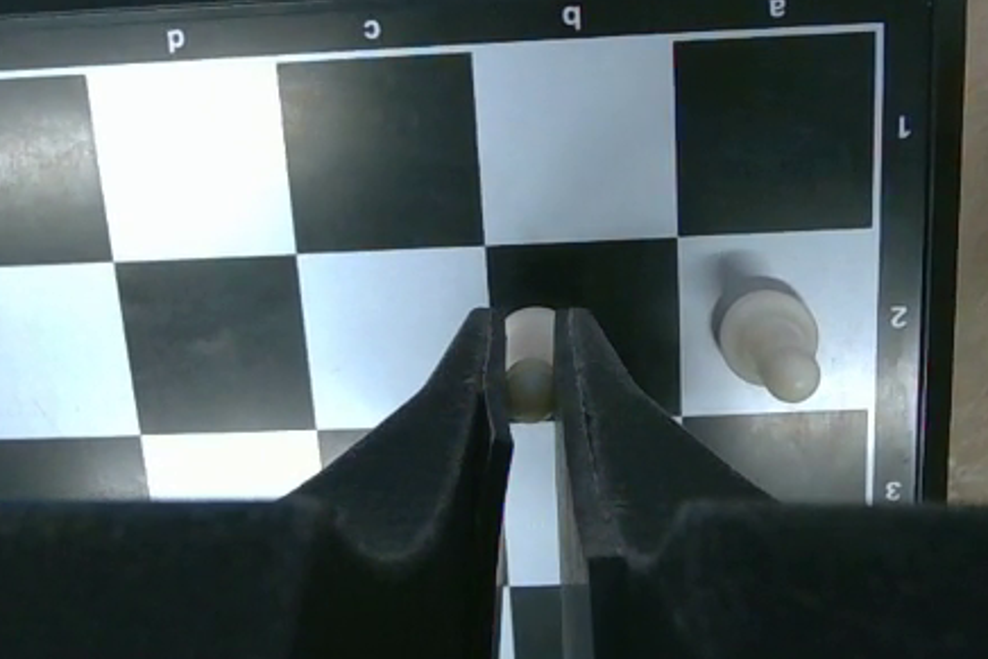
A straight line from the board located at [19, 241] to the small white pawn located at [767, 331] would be 13 centimeters long.
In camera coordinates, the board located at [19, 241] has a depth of 17 centimeters.
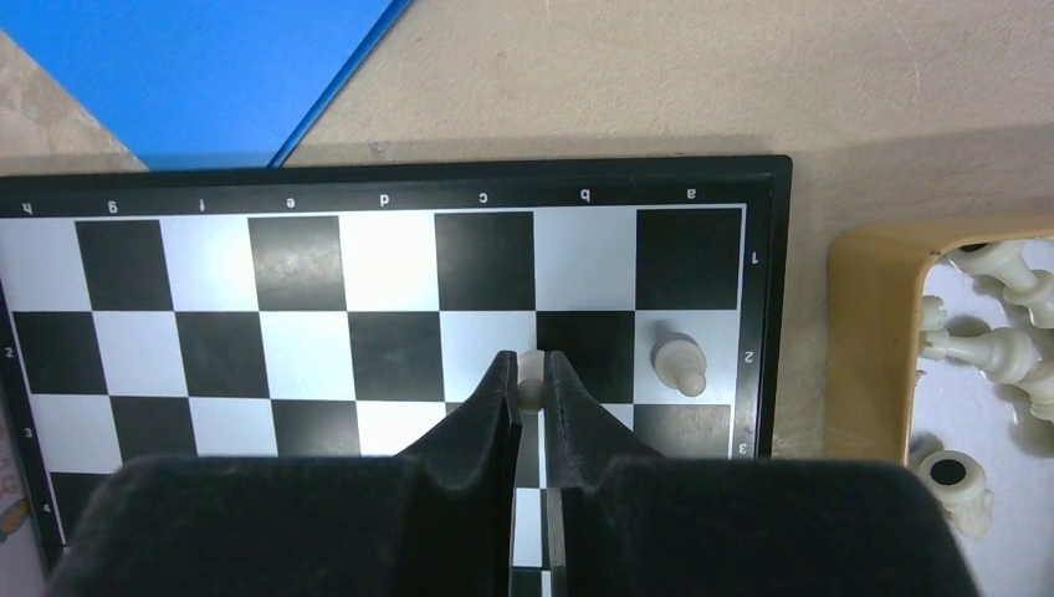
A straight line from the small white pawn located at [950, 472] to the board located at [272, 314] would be 23 centimeters long.
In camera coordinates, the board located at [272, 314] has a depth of 18 centimeters.
